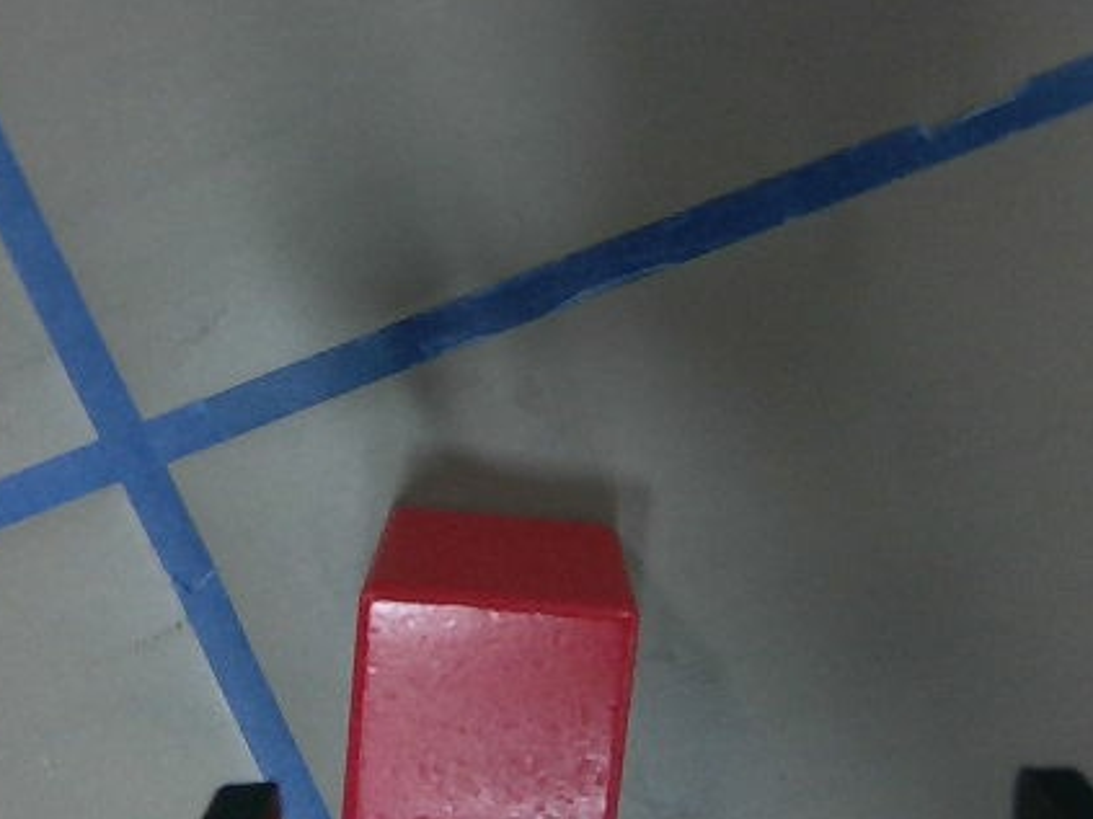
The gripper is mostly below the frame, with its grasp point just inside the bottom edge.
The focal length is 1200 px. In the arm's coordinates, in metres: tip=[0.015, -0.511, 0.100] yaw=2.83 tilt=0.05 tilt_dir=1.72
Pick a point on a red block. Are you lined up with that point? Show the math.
Red block: pixel (497, 631)
Spot straight below the gripper: (613, 656)
Offset right in the image ~ -0.020 m
Offset up in the image ~ 0.005 m
Image right, in the arm's axes = (cos(yaw), sin(yaw)) = (cos(2.83), sin(2.83)) = (-0.952, 0.307)
Image up, in the arm's axes = (-sin(yaw), cos(yaw)) = (-0.307, -0.952)
Move = offset right * image right + offset up * image up = -0.020 * (-0.952, 0.307) + 0.005 * (-0.307, -0.952) = (0.018, -0.011) m
Target = tip + move = (0.015, -0.511) + (0.018, -0.011) = (0.033, -0.522) m
Distance to move = sqrt(0.018**2 + (-0.011)**2) = 0.021 m
Lined up (within 0.02 m)? 0.021 >= 0.02, so no
